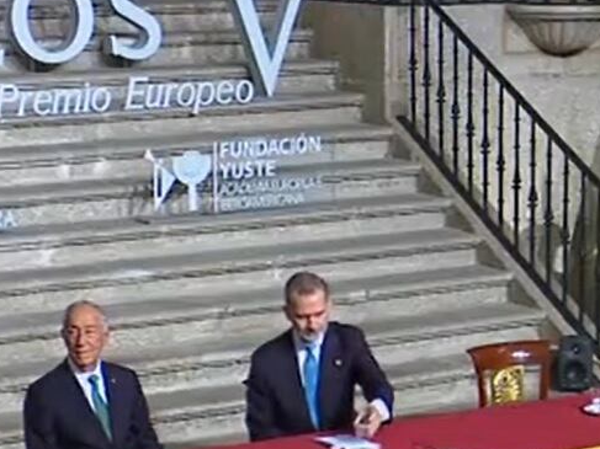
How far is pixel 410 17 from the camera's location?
1193cm

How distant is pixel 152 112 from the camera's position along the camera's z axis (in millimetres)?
11554

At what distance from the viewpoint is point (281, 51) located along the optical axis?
11.8 m

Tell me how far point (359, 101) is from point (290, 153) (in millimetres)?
786

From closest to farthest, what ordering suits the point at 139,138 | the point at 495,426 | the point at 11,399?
the point at 495,426 < the point at 11,399 < the point at 139,138

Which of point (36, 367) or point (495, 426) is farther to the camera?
point (36, 367)

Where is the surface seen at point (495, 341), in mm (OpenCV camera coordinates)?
(910, 543, 10776)

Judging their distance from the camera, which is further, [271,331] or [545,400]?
[271,331]

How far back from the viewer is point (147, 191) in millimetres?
10994

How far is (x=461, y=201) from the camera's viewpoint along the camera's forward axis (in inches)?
455

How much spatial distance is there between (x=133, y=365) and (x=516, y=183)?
263cm

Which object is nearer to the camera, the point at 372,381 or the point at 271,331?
the point at 372,381

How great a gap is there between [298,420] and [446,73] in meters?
4.43

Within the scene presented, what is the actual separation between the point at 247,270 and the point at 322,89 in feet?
6.15

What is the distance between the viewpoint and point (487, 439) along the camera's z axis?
7716 mm

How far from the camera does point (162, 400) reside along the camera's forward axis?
975 cm

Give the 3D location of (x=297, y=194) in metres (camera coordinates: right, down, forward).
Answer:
(-0.01, -0.14, 11.35)

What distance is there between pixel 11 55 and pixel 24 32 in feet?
0.98

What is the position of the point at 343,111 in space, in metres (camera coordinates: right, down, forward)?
(0.22, -0.59, 12.09)

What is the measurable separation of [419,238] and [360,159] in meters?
0.68

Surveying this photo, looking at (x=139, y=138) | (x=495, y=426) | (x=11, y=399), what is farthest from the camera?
(x=139, y=138)

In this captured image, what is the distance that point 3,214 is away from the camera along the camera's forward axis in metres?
10.5

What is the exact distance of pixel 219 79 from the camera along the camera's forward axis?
11845mm
